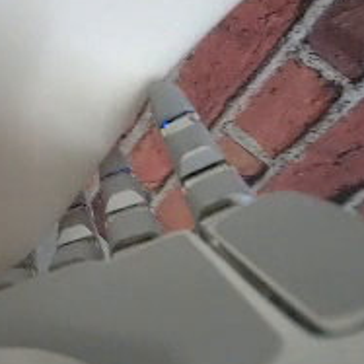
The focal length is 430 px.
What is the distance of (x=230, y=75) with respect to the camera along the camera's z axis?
495mm

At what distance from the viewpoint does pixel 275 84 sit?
48.9 centimetres

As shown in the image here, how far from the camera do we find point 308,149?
1.683 ft

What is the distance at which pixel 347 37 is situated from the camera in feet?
1.482

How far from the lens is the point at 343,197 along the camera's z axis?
52.9cm

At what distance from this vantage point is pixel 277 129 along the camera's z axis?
1.677 ft

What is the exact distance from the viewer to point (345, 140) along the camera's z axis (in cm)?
49.9
